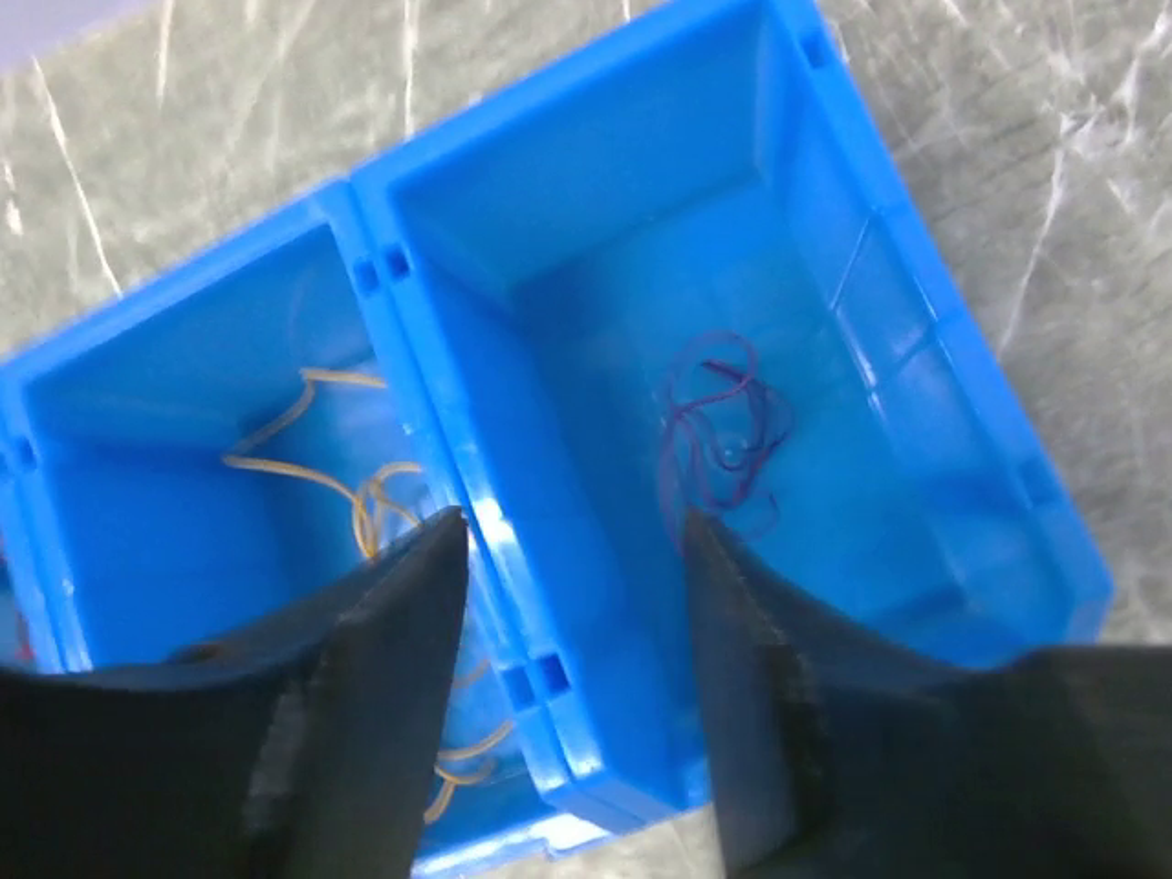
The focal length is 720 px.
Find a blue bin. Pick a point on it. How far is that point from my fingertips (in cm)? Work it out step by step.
Where the fingertips would meet: at (574, 525), depth ≈ 14.9 cm
Blue bin: at (685, 182), depth ≈ 30.0 cm
Ahead = object depth − fingertip depth = 30.0 − 14.9 = 15.1 cm
Right of the fingertips ≈ 4.1 cm
Down from the fingertips ≈ -12.4 cm
Total distance = √(ahead² + right² + down²) = √(15.1² + 4.1² + (-12.4)²) = 20.0 cm
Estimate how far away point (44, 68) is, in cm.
40.8
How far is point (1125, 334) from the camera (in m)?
0.28
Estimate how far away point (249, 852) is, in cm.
6.3
